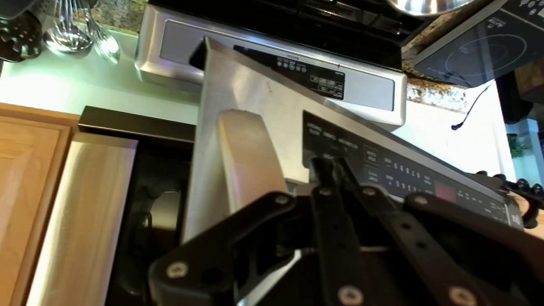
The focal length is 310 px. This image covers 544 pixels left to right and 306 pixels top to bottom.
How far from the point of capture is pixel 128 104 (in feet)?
2.67

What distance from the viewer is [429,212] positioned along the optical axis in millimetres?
114

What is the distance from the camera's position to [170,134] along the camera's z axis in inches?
16.89

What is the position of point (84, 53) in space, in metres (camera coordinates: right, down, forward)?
(-0.437, -0.231, 0.719)

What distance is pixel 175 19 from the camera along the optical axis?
2.473 feet

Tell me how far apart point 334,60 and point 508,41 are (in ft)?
1.63

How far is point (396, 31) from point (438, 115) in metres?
0.40

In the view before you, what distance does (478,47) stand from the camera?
92.0cm

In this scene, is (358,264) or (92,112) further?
(92,112)

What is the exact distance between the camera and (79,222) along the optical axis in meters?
0.36

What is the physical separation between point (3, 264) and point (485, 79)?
1370 mm

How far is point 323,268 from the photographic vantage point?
77 mm

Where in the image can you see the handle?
(250, 157)

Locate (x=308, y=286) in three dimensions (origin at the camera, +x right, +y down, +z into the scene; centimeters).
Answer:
(0.9, 3.5, 8.2)

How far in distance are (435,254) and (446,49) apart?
1.02 metres

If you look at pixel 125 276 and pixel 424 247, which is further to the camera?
pixel 125 276

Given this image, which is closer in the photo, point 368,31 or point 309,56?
point 309,56

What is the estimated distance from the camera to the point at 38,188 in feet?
1.36
